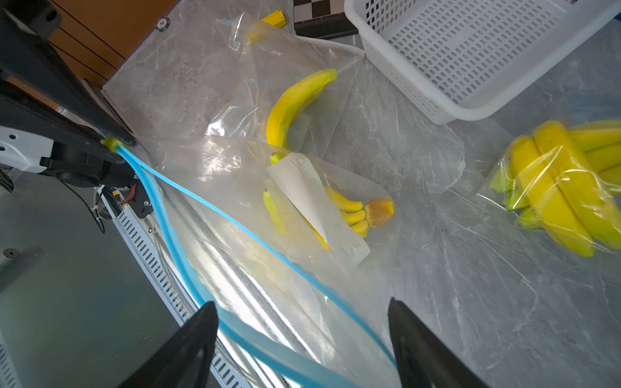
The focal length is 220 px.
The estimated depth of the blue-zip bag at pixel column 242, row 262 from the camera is 40 cm.
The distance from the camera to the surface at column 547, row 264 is 31 cm.
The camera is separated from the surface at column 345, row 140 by 40 cm.
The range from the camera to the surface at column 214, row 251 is 41 cm.
